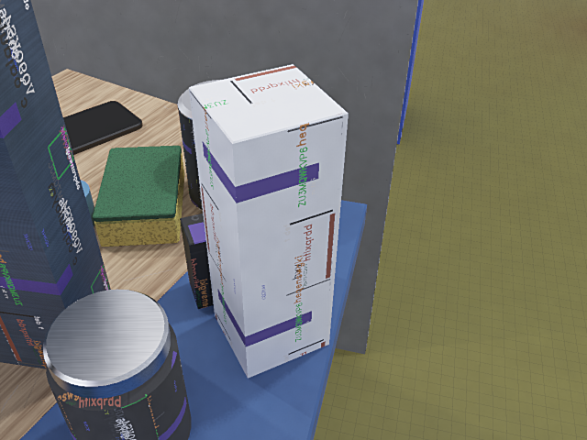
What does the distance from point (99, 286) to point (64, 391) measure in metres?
0.122

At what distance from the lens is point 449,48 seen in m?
2.420

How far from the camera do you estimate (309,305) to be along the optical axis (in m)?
0.412

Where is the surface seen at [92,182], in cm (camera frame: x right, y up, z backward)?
(-20.7, 3.8, -60.7)

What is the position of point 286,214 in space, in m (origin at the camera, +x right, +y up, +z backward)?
(-0.004, 0.003, -0.347)

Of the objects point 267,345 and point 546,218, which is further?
point 546,218

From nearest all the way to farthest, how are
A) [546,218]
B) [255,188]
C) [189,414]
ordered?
[255,188], [189,414], [546,218]

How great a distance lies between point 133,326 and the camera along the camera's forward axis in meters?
0.330

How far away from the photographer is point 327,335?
0.446 m

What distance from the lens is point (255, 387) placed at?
0.425m

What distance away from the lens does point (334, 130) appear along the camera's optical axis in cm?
32.5

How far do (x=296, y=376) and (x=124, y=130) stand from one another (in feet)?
1.235

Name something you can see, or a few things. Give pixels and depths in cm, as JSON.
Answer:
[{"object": "box", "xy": [271, 210], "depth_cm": 33.9}, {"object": "sponge", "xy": [140, 196], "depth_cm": 53.2}]

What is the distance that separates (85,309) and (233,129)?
13.6cm

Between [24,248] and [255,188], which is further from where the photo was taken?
[24,248]

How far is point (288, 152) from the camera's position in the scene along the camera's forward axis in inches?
12.56

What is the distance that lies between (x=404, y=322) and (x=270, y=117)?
1076 mm

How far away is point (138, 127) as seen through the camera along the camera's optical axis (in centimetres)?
68.1
